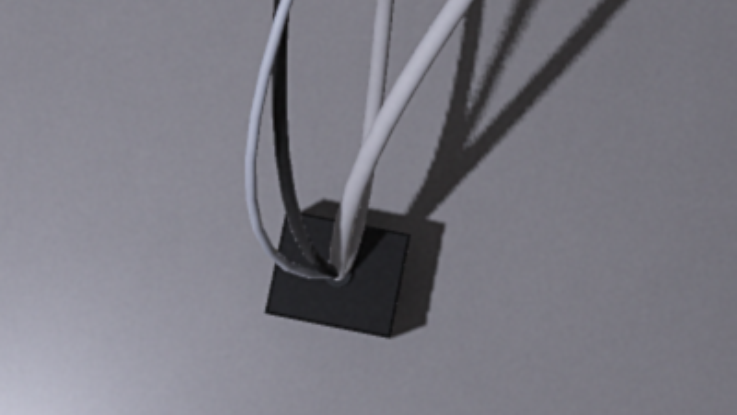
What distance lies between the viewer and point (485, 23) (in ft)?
3.267

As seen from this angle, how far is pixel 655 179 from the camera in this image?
0.985 meters

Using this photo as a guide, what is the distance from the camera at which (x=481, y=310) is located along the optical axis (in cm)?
97.9

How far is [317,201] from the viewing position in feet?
3.238
